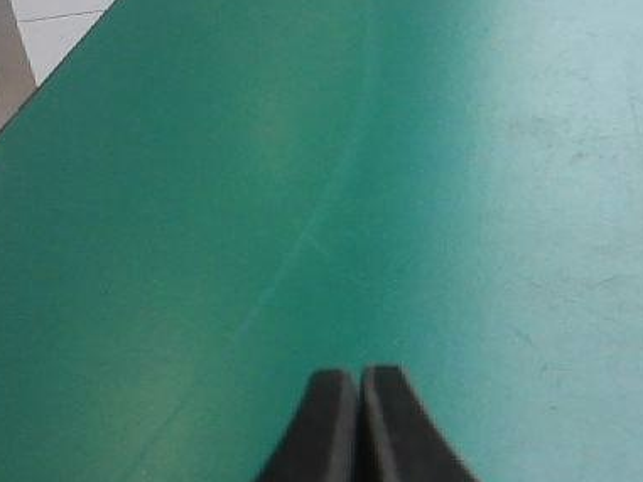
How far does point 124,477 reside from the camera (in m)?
0.297

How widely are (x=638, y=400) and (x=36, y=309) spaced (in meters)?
0.244

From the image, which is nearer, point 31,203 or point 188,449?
point 188,449

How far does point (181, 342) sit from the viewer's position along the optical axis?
1.115ft

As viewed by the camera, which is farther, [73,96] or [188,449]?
[73,96]

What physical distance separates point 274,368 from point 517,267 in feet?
0.379

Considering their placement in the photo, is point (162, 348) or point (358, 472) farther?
point (162, 348)

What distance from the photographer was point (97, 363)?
13.17 inches

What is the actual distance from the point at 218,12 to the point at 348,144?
0.172 metres

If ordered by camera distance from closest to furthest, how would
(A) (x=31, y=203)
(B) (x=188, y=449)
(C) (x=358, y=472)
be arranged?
1. (C) (x=358, y=472)
2. (B) (x=188, y=449)
3. (A) (x=31, y=203)

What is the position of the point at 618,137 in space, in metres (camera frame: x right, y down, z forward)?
(0.154, -0.054, 0.428)

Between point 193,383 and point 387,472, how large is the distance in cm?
24.5

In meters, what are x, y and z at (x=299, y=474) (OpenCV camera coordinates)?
(-0.002, 0.024, 0.088)

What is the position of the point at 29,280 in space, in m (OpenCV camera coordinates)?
(-0.127, 0.017, 0.370)

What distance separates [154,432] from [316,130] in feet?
0.639

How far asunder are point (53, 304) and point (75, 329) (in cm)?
1.9

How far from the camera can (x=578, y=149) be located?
423mm

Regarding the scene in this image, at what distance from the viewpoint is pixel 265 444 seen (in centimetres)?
30.3

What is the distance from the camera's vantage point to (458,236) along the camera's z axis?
37.8 cm

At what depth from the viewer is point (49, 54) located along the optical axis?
1.534 metres

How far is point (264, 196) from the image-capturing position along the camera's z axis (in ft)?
1.329

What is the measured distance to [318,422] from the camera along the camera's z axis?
100 millimetres

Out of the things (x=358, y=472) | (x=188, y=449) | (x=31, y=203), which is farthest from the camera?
(x=31, y=203)
